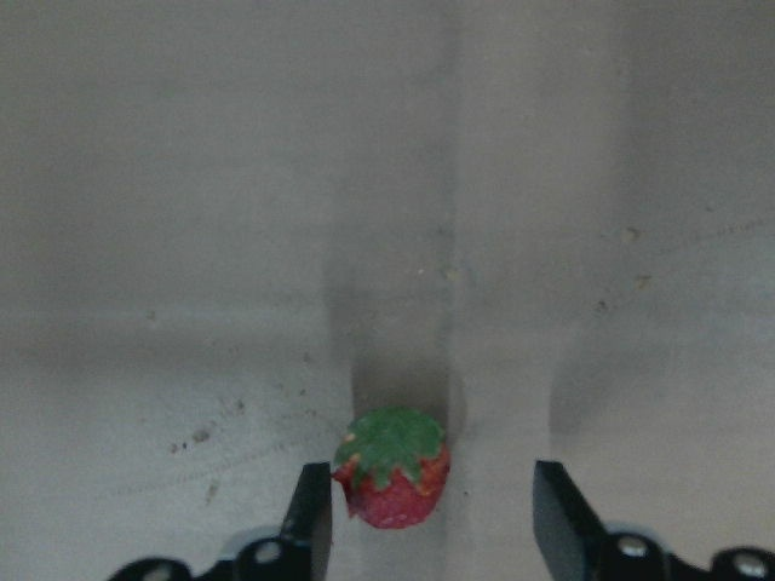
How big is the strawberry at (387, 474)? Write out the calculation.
Actual size ≈ 3.3 cm
Endpoints: (367, 522), (415, 411)
Size in the image = √((415 - 367)² + (522 - 411)²) = 121 px
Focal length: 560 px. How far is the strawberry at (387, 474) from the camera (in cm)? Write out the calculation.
Distance = focal length × actual size / size in the image = 560 × 3.3 / 121 = 15.3 cm
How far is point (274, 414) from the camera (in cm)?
16.8
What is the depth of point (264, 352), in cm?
16.4
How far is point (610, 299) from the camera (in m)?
0.161
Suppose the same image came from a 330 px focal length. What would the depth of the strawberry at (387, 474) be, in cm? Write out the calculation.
Distance = focal length × actual size / size in the image = 330 × 3.3 / 121 = 9.0 cm
